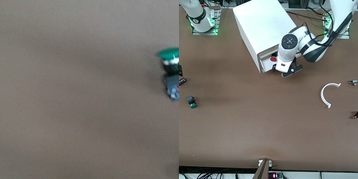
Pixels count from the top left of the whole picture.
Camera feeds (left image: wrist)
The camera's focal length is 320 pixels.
The distance from the camera to the surface at (75, 44) is 53.0 centimetres.
The depth of the green-capped button seen at (175, 76) is 49.4 centimetres.
Along the camera's viewing axis, the surface at (82, 150) is 57.2 centimetres out.
In the real scene, the green-capped button seen at (175, 76) and the surface at (61, 19) are separated by 20.2 centimetres, point to point.
The camera depth at the surface at (175, 39) is 50.7 centimetres.
The 3D distance between the surface at (49, 138) and the surface at (75, 44) comes to 17.2 centimetres.
